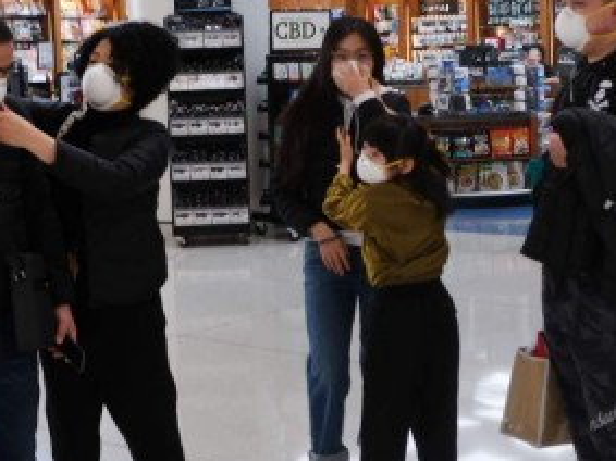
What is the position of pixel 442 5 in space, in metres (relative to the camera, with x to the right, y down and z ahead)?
(2.01, -3.37, 19.00)

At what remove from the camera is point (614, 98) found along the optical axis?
10.5ft

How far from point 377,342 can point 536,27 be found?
15.3 metres

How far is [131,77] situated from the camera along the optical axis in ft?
10.9

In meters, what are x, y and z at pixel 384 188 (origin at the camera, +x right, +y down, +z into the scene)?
(0.20, -0.11, 3.35)

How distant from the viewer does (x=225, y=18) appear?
9.67 m

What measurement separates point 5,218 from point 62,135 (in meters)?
0.40

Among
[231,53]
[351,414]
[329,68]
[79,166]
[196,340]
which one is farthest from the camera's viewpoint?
[231,53]

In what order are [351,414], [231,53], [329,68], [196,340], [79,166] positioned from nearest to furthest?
[79,166]
[329,68]
[351,414]
[196,340]
[231,53]

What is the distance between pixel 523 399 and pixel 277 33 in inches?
279

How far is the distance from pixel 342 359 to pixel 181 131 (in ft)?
20.0

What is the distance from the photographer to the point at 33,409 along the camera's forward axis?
10.6ft

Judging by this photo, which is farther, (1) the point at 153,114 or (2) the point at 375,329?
(1) the point at 153,114

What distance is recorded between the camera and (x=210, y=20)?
967 centimetres

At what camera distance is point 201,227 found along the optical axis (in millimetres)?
9835

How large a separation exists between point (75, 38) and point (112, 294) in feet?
55.0

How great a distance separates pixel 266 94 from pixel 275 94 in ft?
0.91

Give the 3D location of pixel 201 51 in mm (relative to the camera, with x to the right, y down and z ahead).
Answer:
(-802, -1357, 9761)

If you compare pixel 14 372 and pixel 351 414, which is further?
pixel 351 414

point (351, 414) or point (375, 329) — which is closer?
point (375, 329)

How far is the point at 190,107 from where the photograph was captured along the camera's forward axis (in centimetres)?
981

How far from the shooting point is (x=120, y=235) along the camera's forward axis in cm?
334

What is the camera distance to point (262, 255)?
9323 millimetres
